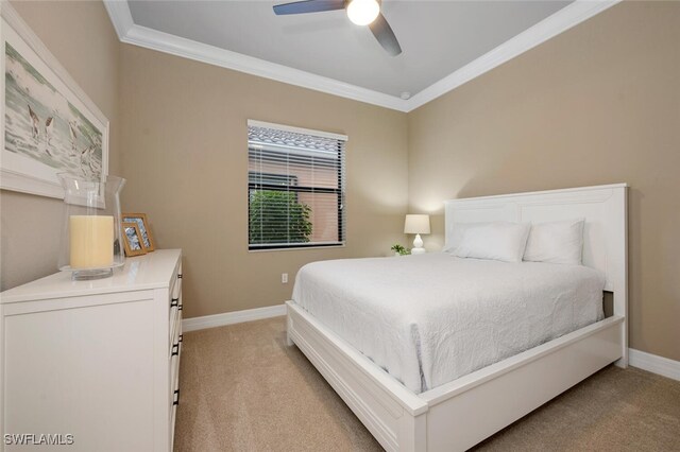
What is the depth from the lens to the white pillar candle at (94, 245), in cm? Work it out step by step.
Edges: (91, 215), (91, 269)
True size across the view ≈ 20.7 cm
Size in pixels = 269 − 215 = 54 px
Focal length ≈ 280 px
Distance = focal length × true size / size in pixels = 280 × 20.7 / 54 = 107.3 cm
